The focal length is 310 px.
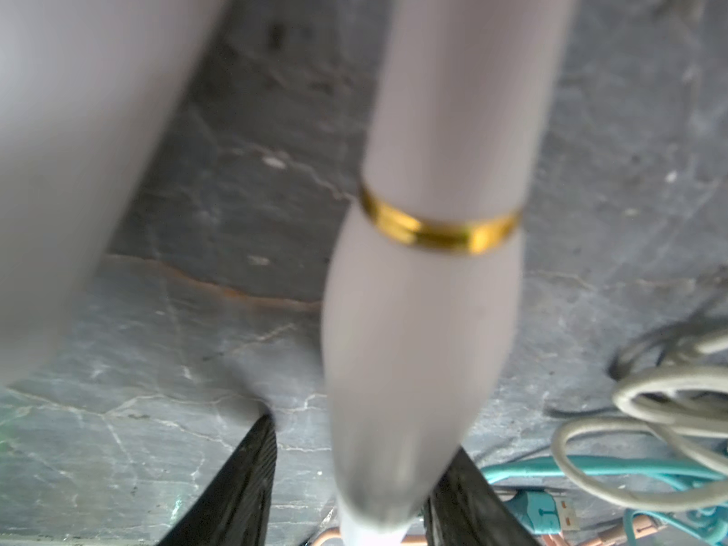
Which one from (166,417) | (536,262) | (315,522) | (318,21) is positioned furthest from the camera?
(315,522)

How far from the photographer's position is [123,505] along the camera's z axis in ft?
0.420

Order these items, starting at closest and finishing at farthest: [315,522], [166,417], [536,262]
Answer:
1. [536,262]
2. [166,417]
3. [315,522]

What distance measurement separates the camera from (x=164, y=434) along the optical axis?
0.095 m

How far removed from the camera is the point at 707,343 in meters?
0.090

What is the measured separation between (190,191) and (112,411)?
7.5 cm

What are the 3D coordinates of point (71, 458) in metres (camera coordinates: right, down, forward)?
(-0.098, 0.058, 0.099)

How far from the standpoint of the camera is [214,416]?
0.299ft

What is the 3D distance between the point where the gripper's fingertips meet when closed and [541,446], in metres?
0.082

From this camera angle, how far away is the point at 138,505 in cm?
12.9

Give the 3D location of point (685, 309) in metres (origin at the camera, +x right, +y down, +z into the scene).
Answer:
(0.080, 0.008, 0.081)

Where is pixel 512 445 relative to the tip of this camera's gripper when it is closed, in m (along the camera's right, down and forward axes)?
(0.062, 0.015, 0.026)

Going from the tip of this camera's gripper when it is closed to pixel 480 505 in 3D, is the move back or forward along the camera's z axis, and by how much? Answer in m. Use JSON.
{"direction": "back", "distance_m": 0.034}

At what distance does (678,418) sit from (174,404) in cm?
14.6

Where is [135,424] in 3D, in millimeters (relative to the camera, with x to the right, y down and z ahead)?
(-69, 43, 90)

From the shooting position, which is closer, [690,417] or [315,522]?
[690,417]

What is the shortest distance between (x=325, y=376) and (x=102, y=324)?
0.053 metres

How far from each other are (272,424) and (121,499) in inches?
3.59

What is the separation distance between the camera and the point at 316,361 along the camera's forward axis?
0.080 metres

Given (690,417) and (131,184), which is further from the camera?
(690,417)

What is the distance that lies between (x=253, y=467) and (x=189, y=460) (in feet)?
0.173

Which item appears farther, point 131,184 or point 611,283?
point 611,283

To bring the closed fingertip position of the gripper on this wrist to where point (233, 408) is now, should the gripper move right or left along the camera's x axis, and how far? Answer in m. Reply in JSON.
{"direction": "left", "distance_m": 0.033}

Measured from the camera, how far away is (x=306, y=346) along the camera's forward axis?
75 mm

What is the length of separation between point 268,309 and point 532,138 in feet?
0.187

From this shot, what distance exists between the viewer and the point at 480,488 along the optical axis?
0.217ft

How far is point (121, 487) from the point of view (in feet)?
0.383
